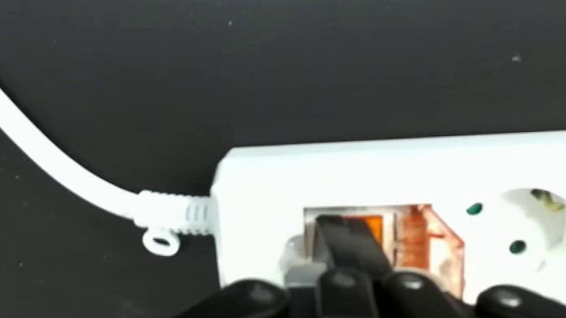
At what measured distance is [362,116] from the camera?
0.199 meters

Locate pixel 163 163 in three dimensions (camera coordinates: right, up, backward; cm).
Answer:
(-4.2, -0.2, -20.6)

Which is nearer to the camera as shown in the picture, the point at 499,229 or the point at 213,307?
the point at 213,307

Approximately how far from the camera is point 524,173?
17.4 centimetres

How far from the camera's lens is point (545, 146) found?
0.577 feet

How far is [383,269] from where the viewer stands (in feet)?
0.456

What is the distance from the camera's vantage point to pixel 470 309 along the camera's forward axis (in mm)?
129

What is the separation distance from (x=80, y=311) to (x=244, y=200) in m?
0.097

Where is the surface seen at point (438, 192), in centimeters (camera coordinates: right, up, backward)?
(4.5, -1.0, -17.5)

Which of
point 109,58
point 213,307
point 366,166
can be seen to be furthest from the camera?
point 109,58

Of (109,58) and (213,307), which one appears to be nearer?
(213,307)

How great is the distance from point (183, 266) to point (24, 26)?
0.330ft

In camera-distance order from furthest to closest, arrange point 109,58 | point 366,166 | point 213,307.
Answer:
point 109,58
point 366,166
point 213,307

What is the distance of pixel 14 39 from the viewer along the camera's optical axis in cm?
19.6

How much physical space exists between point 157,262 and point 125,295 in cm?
2.0

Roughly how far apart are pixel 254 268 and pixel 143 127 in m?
0.064

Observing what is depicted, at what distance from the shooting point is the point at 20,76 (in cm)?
19.9

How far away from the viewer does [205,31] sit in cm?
19.3

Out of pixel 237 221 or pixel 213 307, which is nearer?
pixel 213 307

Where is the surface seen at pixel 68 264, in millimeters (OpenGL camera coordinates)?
(-82, -40, -219)

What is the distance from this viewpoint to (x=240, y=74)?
19.6 cm

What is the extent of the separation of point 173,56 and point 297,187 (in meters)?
0.062

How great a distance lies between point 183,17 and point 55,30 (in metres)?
0.044
